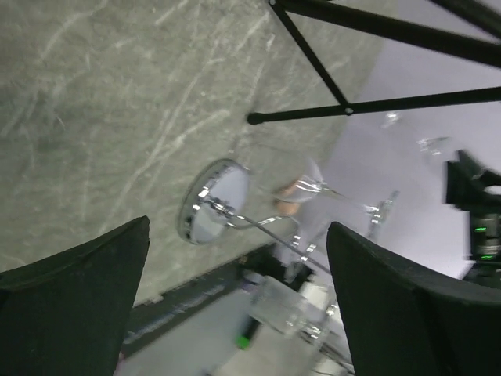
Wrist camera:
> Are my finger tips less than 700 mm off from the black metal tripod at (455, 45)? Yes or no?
yes
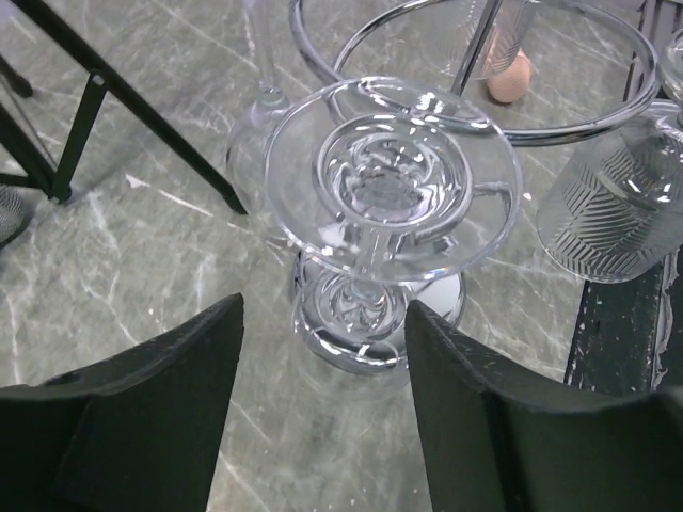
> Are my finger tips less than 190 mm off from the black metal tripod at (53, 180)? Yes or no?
no
